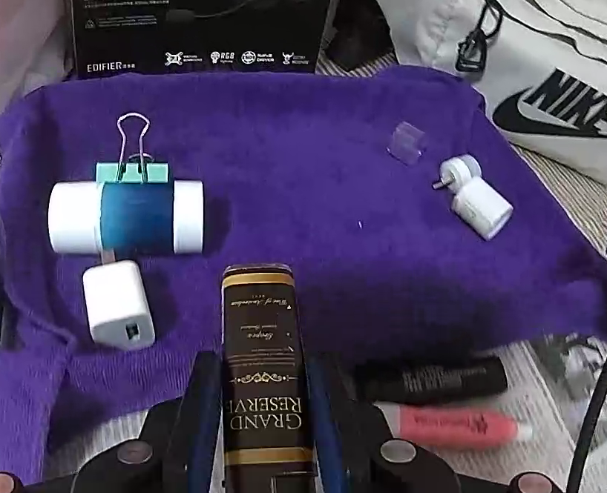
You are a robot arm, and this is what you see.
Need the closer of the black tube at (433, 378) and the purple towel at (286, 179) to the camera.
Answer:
the black tube
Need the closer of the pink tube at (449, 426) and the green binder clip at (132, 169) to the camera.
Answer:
the pink tube
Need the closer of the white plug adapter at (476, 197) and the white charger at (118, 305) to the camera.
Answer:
the white charger
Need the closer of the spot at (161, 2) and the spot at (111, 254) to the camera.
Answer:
the spot at (111, 254)
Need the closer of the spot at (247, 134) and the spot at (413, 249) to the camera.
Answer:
the spot at (413, 249)
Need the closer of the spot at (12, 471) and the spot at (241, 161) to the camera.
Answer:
the spot at (12, 471)
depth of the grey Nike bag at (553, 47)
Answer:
about 31.7 cm
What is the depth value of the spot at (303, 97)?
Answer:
about 31.6 cm
